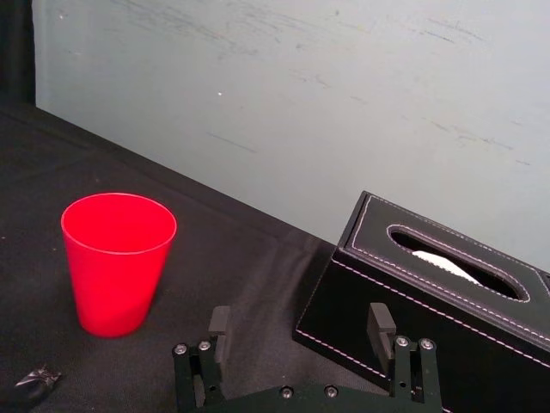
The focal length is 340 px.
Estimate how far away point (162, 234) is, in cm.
22.9
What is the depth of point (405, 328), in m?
0.233
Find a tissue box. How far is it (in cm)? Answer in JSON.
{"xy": [434, 301], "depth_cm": 21.9}
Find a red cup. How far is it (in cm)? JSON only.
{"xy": [117, 261], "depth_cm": 18.1}
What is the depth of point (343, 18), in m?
0.572
